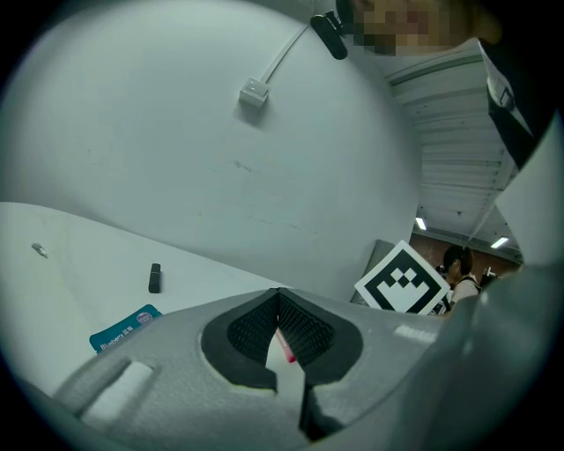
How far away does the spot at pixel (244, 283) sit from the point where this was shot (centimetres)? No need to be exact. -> ~35 cm
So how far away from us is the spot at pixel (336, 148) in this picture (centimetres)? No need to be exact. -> ~55 cm
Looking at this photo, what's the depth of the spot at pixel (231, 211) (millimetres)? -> ~425 mm
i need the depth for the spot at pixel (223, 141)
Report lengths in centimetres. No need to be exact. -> ~37 cm
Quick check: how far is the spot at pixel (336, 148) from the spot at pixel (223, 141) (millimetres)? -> ~485 mm
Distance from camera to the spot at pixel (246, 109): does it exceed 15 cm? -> Yes
